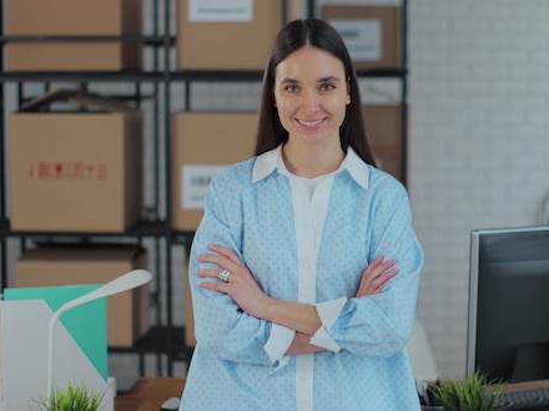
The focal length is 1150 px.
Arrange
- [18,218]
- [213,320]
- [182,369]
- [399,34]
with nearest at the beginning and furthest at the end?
[213,320]
[18,218]
[399,34]
[182,369]

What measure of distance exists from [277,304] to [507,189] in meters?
3.53

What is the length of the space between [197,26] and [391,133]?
2.75 ft

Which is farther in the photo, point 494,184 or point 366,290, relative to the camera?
point 494,184

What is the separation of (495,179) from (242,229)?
3449 mm

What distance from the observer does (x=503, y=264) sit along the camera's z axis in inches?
96.2

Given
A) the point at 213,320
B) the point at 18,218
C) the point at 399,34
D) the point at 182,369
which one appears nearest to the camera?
the point at 213,320

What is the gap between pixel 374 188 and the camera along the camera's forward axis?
2273 mm

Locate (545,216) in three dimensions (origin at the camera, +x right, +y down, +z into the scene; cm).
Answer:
(130, 5, 549)

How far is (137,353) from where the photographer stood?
396cm

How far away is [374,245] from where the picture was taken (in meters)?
2.25

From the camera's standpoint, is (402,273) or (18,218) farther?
(18,218)

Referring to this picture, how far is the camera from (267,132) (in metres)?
2.33

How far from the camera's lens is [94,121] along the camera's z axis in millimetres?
3784

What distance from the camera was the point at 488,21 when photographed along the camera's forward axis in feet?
17.8

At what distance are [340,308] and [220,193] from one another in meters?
0.34

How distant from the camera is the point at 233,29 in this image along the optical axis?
378 cm

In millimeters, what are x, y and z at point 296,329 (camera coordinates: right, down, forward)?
(41, 233, 2170)

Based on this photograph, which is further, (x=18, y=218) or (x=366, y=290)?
(x=18, y=218)

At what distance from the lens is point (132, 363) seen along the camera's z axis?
568cm

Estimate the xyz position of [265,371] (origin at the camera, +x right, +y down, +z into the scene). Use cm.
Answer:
(-2, 32, 219)

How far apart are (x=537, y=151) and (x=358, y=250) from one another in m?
3.47

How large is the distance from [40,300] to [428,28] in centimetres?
334
